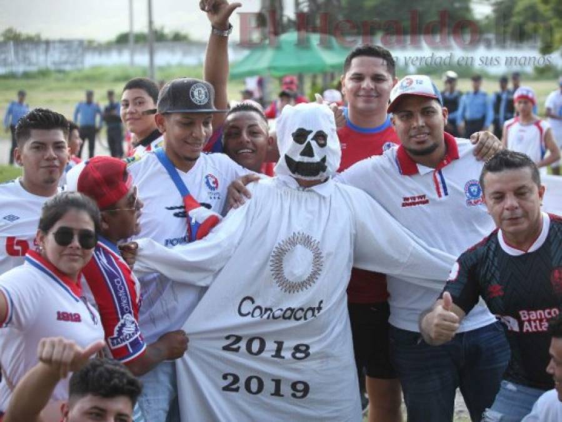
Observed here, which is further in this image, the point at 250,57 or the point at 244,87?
the point at 244,87

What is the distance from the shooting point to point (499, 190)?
4273 mm

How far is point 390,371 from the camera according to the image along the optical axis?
5504 mm

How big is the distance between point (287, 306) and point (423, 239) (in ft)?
2.95

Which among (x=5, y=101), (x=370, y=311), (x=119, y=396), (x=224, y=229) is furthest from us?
(x=5, y=101)

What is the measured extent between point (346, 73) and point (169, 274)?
2105mm

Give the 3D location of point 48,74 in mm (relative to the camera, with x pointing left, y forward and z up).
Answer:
(7625, 28750, 4468)

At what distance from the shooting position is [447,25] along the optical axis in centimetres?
3148

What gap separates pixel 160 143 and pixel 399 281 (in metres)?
1.94

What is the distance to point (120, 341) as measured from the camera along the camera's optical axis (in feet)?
13.1

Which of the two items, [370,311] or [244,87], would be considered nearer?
[370,311]

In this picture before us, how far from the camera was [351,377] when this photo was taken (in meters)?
4.67

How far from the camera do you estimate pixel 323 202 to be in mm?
4617

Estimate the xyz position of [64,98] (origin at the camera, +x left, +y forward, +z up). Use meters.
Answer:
(7.30, 29.58, 3.80)

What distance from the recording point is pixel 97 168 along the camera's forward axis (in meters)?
4.23

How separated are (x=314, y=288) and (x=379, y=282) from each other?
874mm

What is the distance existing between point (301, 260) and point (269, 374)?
63cm

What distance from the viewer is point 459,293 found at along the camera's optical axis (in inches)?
173

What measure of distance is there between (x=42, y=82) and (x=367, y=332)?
24.9m

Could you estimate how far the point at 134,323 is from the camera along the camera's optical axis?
4.07 metres

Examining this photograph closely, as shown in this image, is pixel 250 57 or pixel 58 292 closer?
pixel 58 292

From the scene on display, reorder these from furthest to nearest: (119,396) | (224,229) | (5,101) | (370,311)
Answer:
(5,101), (370,311), (224,229), (119,396)

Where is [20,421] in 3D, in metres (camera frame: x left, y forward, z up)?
(1.01, 3.42, -0.82)
